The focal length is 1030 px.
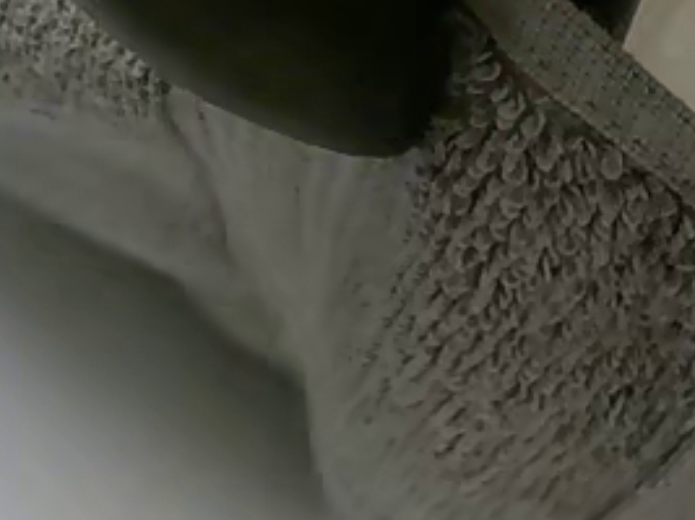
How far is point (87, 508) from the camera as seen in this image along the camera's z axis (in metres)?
0.35

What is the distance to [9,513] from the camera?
1.135 feet

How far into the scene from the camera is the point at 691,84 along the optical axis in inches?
28.35

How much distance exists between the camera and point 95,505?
0.36 m

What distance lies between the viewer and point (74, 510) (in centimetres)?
35.4
